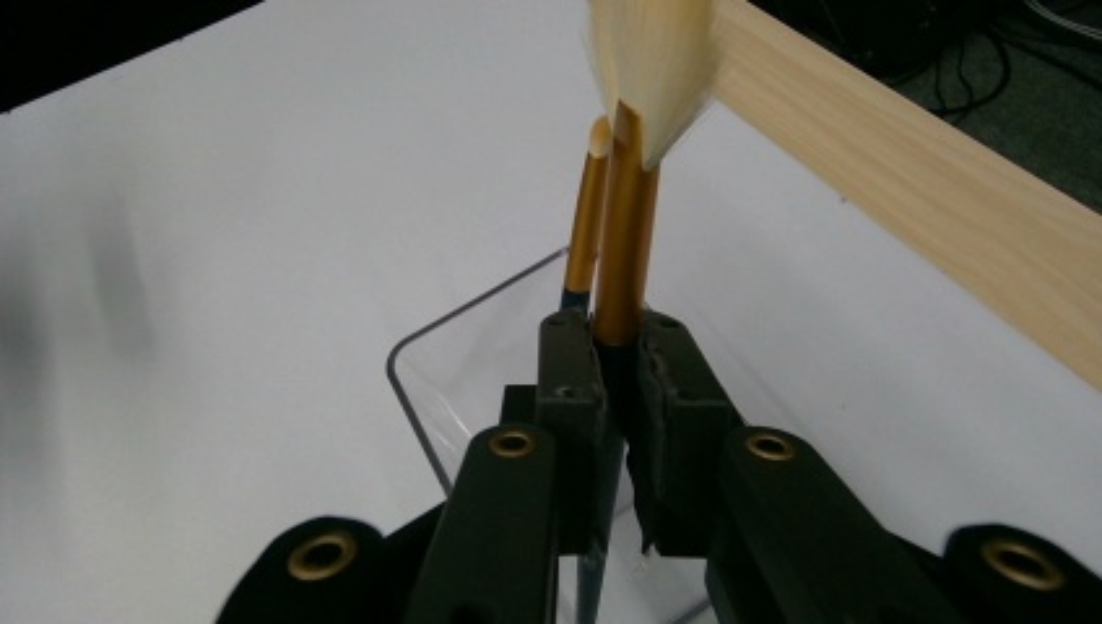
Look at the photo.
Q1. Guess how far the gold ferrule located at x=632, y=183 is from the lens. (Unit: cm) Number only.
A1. 8.7

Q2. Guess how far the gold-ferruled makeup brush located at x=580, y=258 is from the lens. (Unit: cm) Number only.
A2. 12.6

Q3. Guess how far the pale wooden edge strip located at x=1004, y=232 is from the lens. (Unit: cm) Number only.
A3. 27.5

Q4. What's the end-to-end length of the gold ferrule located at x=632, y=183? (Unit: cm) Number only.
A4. 3.6

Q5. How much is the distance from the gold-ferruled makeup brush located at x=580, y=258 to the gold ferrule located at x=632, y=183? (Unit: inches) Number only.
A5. 1.6

